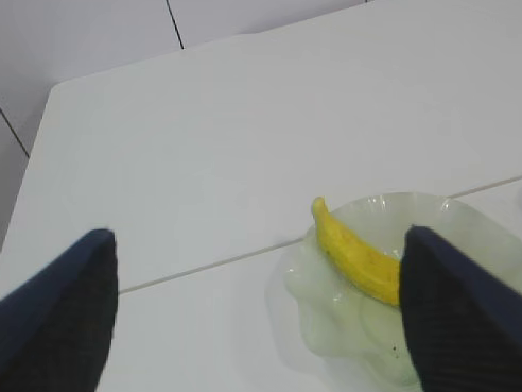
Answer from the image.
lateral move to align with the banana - 0.105 meters to the right
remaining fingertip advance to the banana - 0.337 meters
